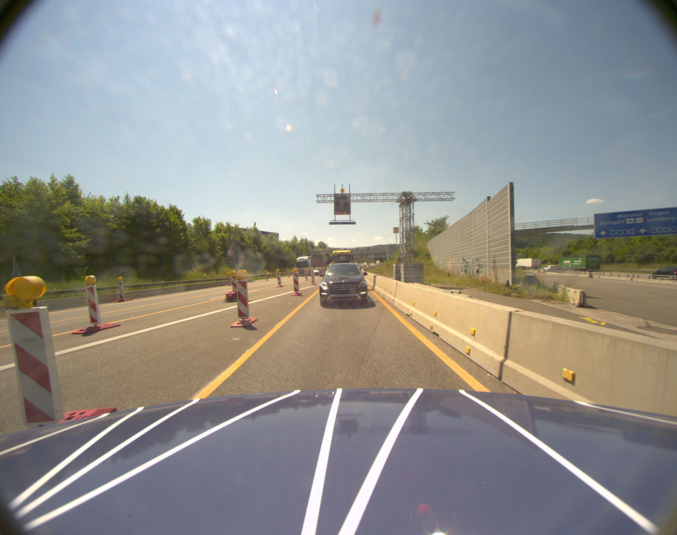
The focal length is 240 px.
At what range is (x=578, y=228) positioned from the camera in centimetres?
3458

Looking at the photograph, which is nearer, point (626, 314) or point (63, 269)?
point (626, 314)

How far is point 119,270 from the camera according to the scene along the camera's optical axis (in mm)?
26908

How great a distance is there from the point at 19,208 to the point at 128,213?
31.0ft

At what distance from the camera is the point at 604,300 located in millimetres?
10624

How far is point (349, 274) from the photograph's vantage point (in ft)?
37.9

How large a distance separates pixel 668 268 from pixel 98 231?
3656 inches

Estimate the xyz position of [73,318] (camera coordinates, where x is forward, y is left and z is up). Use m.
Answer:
(9.88, 11.06, -2.01)

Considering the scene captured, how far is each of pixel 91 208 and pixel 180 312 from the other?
27026 millimetres

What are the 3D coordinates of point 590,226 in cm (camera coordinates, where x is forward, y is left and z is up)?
(3403, -3591, 628)

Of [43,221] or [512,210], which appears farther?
[43,221]

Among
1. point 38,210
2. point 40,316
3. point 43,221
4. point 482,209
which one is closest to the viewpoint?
point 40,316

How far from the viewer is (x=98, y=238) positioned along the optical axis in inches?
1030

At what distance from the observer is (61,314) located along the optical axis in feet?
37.3

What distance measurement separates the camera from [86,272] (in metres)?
23.6

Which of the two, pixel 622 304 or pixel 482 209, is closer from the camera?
pixel 622 304

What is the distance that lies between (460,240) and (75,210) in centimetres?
4117

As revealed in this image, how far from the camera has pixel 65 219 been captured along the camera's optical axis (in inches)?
918

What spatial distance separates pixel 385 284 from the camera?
1139cm

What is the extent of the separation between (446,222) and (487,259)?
141ft

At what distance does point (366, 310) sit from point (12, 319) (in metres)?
15.7

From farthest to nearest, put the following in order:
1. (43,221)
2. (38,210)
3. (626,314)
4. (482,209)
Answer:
(43,221) > (38,210) > (482,209) > (626,314)

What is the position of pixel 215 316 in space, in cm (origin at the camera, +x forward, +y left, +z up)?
(866, 454, -169)
